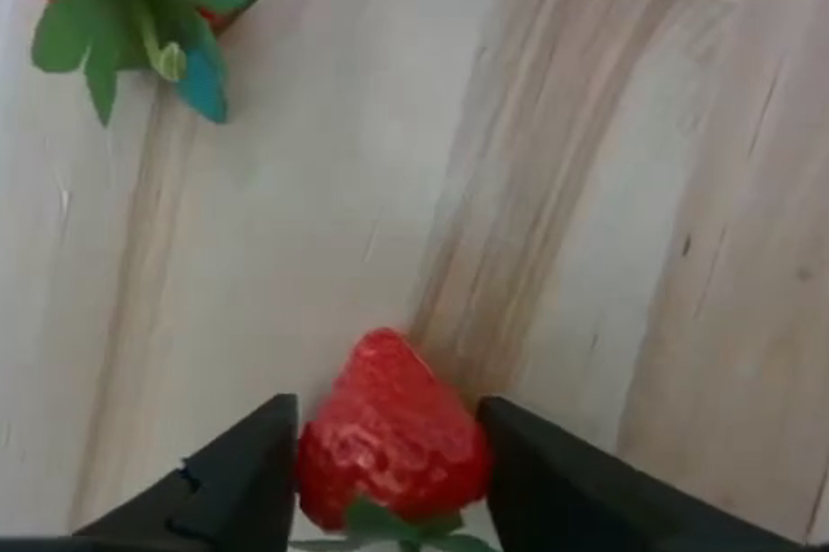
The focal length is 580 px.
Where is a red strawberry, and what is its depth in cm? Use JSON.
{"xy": [392, 441], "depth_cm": 8.7}
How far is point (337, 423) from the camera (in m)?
0.091
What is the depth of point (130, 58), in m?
0.098
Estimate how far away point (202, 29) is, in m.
0.096
